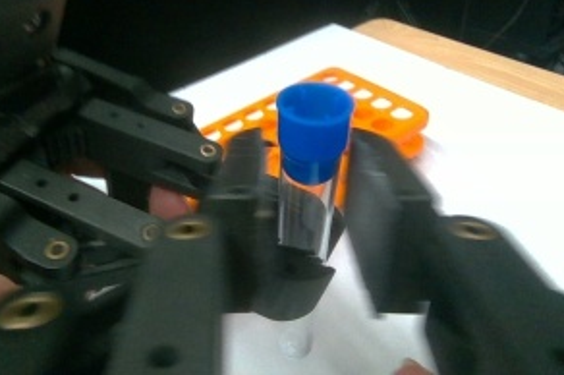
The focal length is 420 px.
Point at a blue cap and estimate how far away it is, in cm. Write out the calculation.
Location: (313, 105)
Edge pixels: (314, 84), (314, 182)
Apparent span = 182 - 84 = 98 px
Physical span ≈ 1.9 cm
Depth = focal length · physical span / apparent span = 420 · 1.9 / 98 = 8.1 cm
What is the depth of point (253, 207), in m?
0.074
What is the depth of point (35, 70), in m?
0.143
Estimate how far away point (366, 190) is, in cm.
8.2
